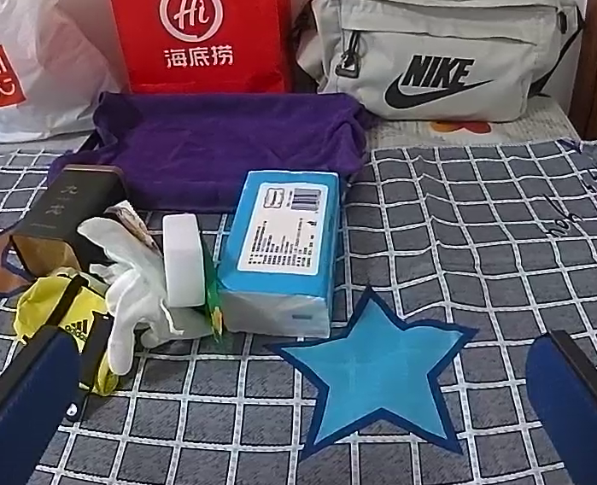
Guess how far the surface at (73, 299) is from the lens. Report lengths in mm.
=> ~426 mm.
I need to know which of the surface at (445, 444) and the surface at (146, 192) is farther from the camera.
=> The surface at (146, 192).
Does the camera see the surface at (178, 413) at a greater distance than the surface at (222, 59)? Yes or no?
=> No.
